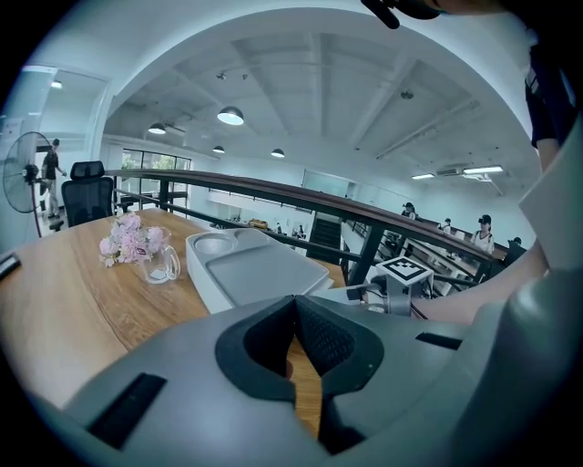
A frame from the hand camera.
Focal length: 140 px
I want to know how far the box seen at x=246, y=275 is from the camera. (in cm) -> ~21.4 cm
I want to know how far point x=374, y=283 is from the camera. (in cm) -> ~17.7 cm
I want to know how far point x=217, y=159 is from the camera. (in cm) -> ~594.3 cm
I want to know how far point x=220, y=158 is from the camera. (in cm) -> ~590.8 cm
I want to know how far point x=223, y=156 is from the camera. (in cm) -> ~586.5 cm
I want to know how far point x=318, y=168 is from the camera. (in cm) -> ~545.0 cm
